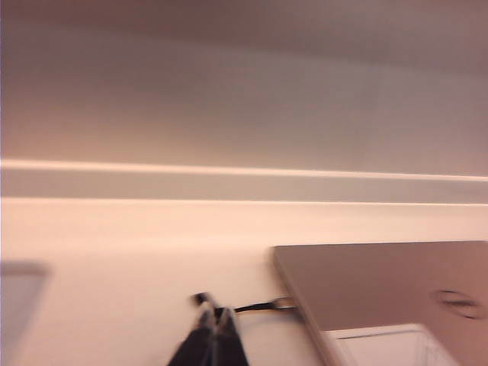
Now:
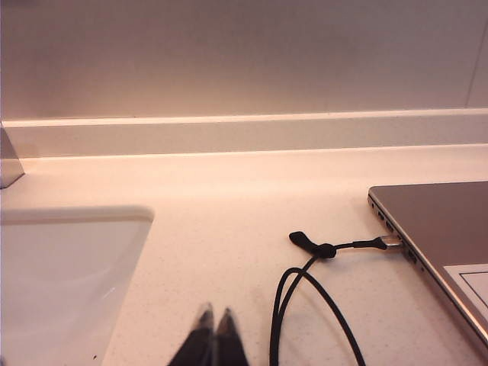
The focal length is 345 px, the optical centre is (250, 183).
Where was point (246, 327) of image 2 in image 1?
out of view
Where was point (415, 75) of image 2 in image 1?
[321, 141]
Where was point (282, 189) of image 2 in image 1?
[194, 243]
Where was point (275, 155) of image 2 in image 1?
[193, 204]
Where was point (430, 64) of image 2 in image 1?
[333, 133]
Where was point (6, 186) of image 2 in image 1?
out of view
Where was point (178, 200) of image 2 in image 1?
[84, 254]
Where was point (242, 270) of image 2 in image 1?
[142, 335]
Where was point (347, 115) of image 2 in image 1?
[262, 171]
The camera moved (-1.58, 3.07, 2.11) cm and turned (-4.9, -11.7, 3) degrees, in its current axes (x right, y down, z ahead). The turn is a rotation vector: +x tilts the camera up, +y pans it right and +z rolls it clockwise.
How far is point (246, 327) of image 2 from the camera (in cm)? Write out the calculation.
Match in image 1: out of view, so can't triangulate
Depth by eye ~ 23.4 cm
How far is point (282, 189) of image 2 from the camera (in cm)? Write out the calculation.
Match in image 1: (194, 243)
Lens distortion: small
With the camera's turn undone = (194, 243) rotated by (4.9, 11.7, -3) degrees = (268, 213)
Disparity in y = 213 - 189 = 24 px
Pixels from centre = 213 - 183 = 30 px
Depth = (focal length * move down - pixels from centre * move ahead) / disparity = (345 * 3.07 - 30 * 2.11) / 24 = (1059.15 - 63.3) / 24 = 995.85 / 24 = 41.5 cm
